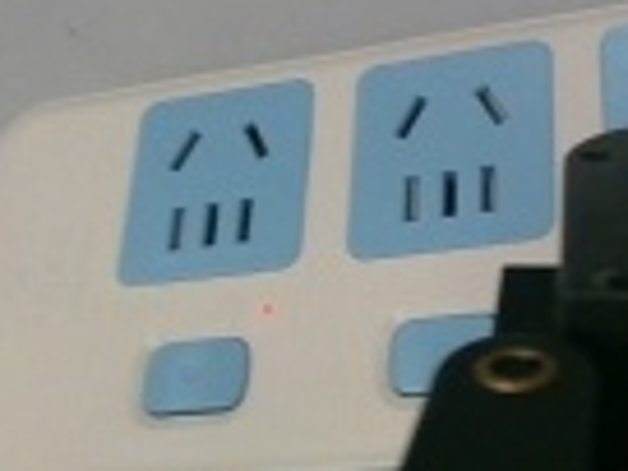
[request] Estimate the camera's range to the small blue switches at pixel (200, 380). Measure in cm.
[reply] Somewhere near 16.6cm.
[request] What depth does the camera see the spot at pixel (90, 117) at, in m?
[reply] I'd estimate 0.195m.
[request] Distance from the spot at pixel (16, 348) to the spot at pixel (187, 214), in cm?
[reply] approx 3.6cm
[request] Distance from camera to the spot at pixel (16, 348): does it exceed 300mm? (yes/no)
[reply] No
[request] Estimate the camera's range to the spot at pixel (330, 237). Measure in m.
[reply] Roughly 0.164m from the viewpoint.
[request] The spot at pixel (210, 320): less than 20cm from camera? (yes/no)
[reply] Yes
